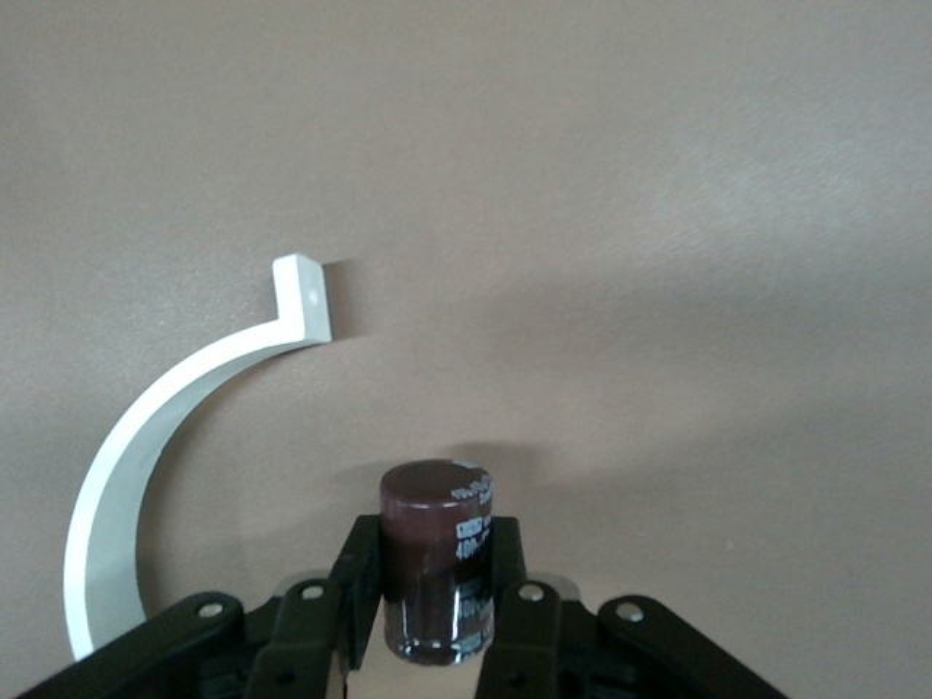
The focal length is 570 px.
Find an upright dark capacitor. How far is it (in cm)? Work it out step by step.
Location: (434, 559)
Edge pixels: (435, 460), (438, 664)
Span in the image = √((438 - 435)² + (664 - 460)²) = 204 px
True span ≈ 5.1 cm
Depth = focal length × true span / span in the image = 570 × 5.1 / 204 = 14.2 cm
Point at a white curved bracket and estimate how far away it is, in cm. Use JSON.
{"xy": [162, 439], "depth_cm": 18.0}
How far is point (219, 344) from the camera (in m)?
0.160
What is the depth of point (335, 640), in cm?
10.0
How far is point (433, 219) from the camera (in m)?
0.182
